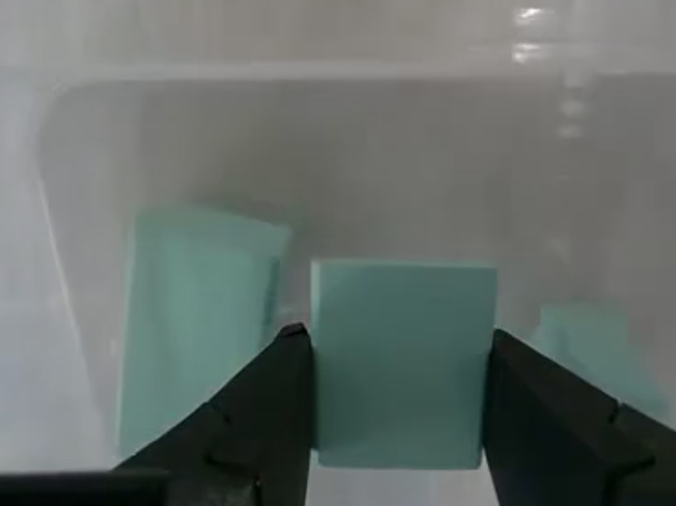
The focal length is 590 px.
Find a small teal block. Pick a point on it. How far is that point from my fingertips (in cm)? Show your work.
Where the fingertips would meet: at (397, 353), depth: about 11.0 cm
Small teal block: at (400, 315), depth: about 9.8 cm
Forward = object depth - fingertip depth = 9.8 - 11.0 = -1.2 cm
Right of the fingertips: about -0.1 cm
Down from the fingertips: about -0.8 cm
Distance = sqrt(forward^2 + right^2 + down^2) = sqrt((-1.2)^2 + (-0.1)^2 + (-0.8)^2) = 1.4 cm
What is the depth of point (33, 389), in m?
0.16
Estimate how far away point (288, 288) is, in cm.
13.9
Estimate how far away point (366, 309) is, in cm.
9.8
